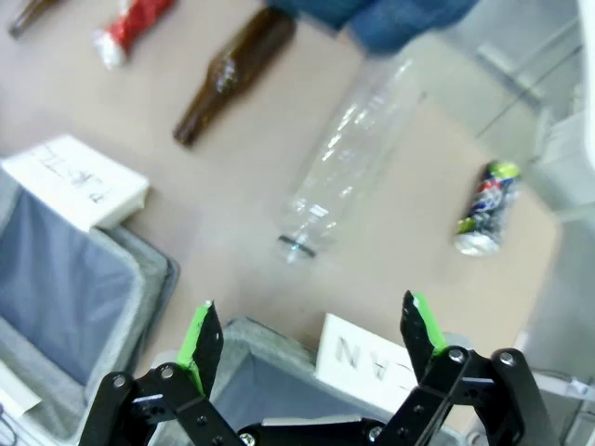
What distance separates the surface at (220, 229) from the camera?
Approximately 14 in.
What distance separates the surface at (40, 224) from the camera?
Approximately 13 in.
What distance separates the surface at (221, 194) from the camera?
Approximately 14 in.
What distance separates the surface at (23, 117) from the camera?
Approximately 13 in.
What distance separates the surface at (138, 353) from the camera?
Approximately 12 in.
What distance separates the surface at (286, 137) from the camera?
Approximately 15 in.
